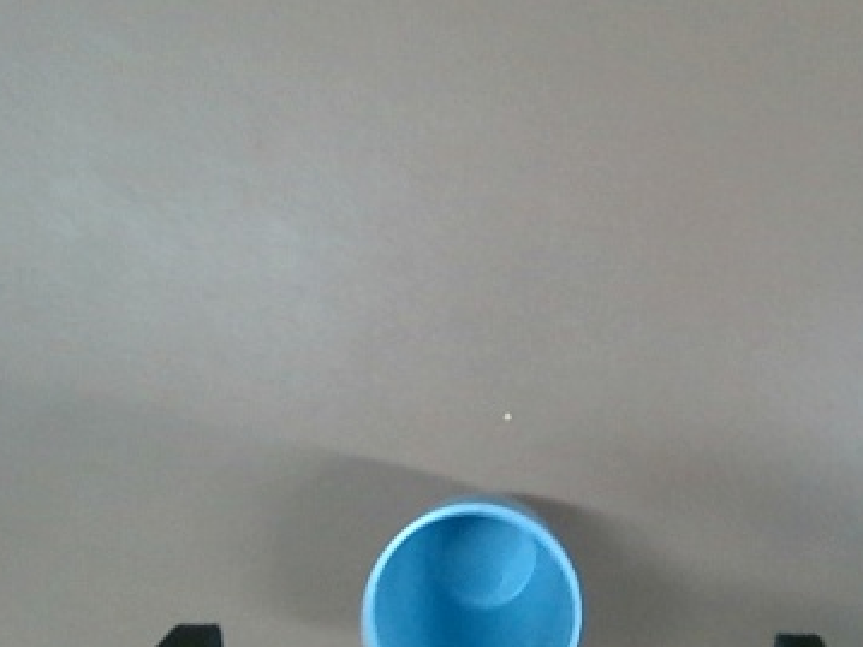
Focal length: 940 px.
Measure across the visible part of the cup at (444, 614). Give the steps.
Real size ≈ 8.4 cm
Endpoints: (361, 614), (580, 614)
Apparent size = 580 - 361 = 219 px
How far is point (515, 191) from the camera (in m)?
0.446
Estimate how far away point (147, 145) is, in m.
0.437
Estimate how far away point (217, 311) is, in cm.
43.7
